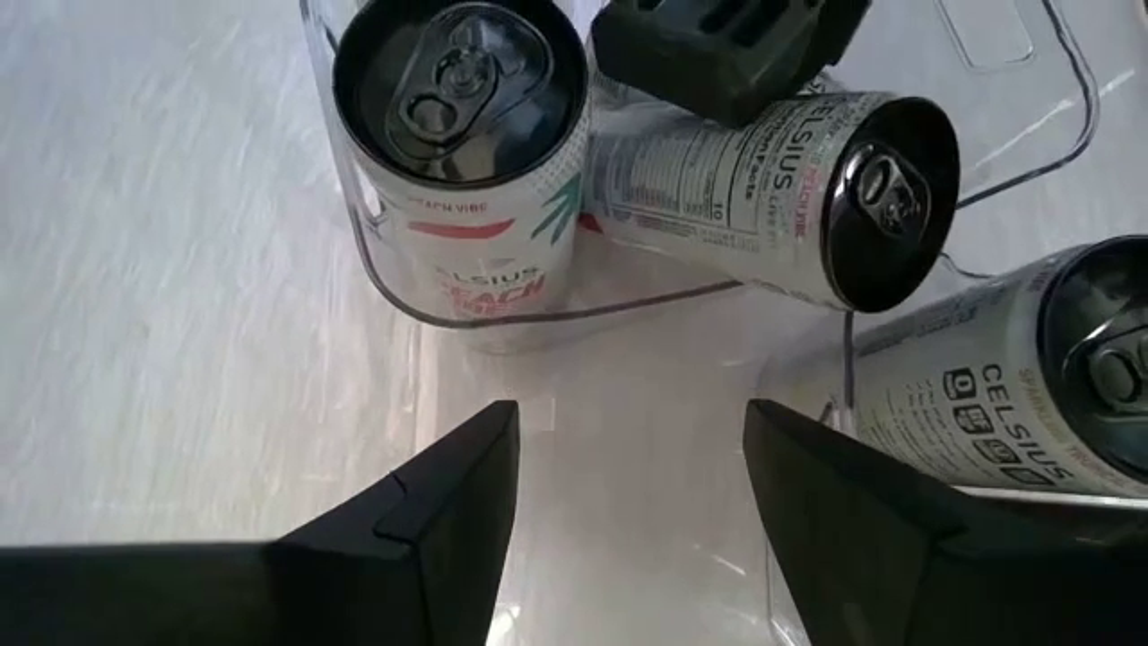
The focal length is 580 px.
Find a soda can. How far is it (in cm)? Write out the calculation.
Pixel: (460, 72)
Edge pixels: (357, 159), (583, 159)
Size in pixels = 583 - 357 = 226 px
Actual size ≈ 5.1 cm
Distance from the camera = focal length × actual size / size in pixels = 580 × 5.1 / 226 = 13.1 cm
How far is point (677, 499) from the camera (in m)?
0.268
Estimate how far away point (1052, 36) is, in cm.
34.0
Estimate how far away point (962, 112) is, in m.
0.325
